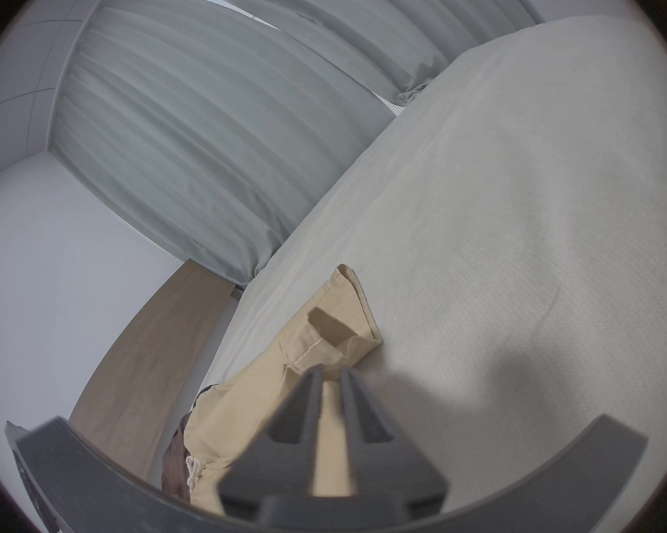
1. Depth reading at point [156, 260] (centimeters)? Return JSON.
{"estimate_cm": 106.7}
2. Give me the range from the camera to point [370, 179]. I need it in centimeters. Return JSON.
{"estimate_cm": 47.2}
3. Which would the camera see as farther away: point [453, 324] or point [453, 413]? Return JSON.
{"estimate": "point [453, 324]"}
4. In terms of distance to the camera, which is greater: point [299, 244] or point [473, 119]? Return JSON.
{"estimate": "point [299, 244]"}
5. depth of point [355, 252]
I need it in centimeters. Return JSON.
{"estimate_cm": 29.6}
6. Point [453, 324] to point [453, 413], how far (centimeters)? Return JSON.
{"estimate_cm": 5.4}
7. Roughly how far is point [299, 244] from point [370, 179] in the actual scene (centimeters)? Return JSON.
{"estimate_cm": 35.9}
